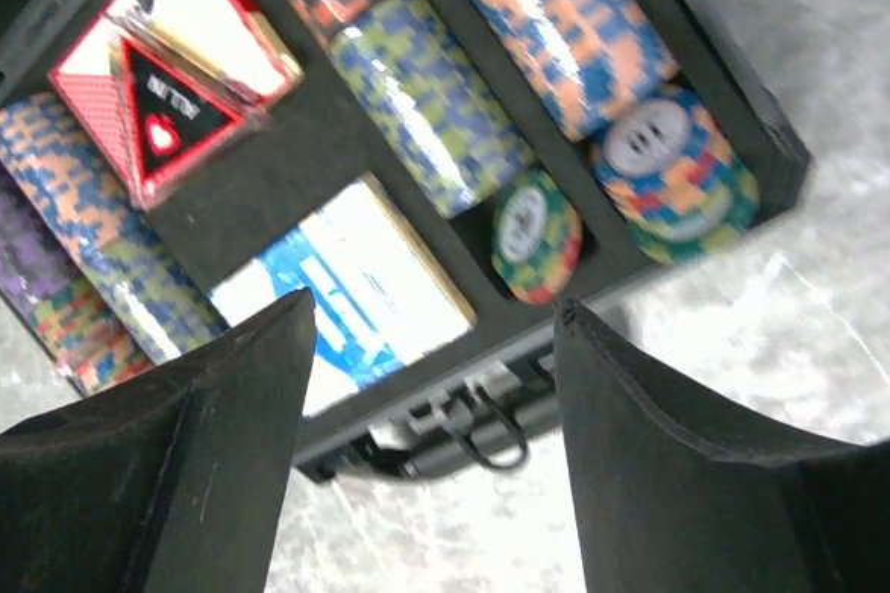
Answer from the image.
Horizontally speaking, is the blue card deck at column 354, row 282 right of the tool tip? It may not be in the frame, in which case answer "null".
Nope.
